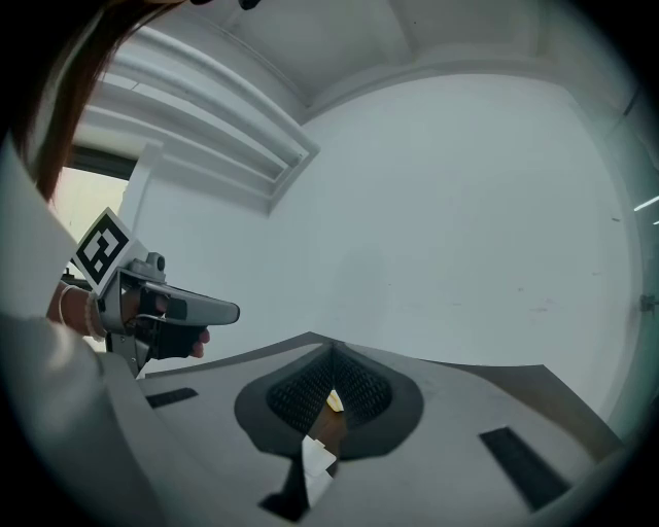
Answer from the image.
### Work out how far pixel column 409, row 144 is from pixel column 215, row 227. Give it in cm. No need to be exact.
143 centimeters

### How far are pixel column 339, row 262 and pixel column 280, row 232 from each other? Give it in cm. No need to be exact.
64 centimeters

### Need to know the nearer one: pixel column 339, row 262 or pixel column 363, row 336.
pixel column 363, row 336

### At what distance from the camera does pixel column 280, row 232 appear? Give it in cm. No need to be exact.
125 centimeters

